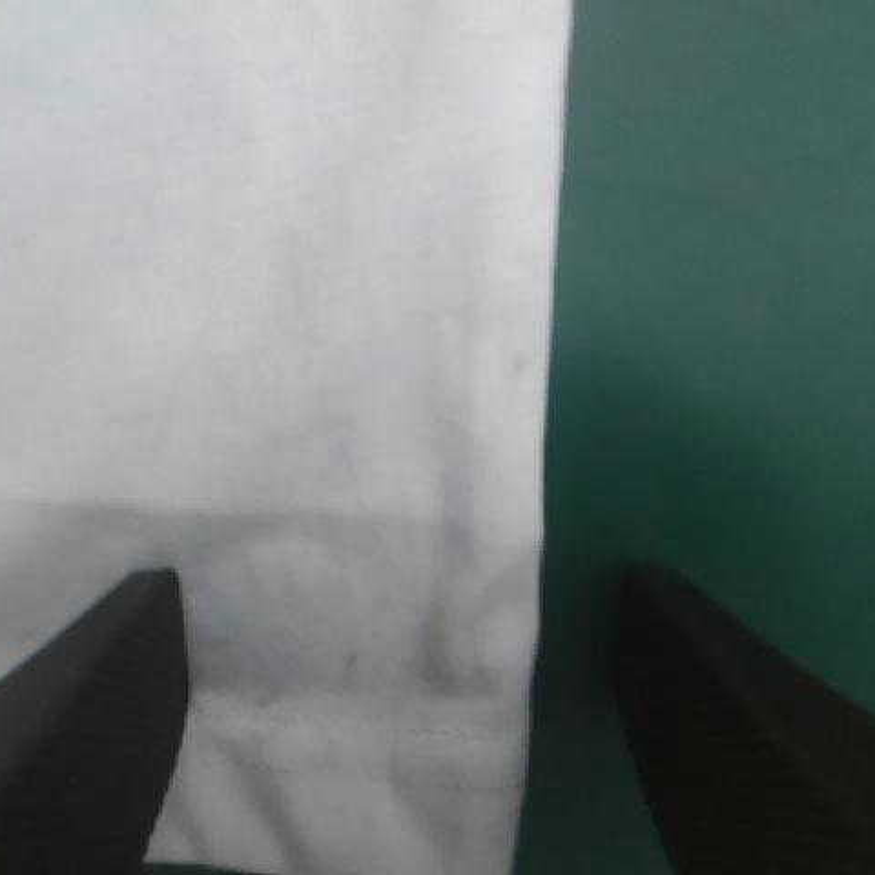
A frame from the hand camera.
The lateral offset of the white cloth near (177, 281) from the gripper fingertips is 1.0 inches left.
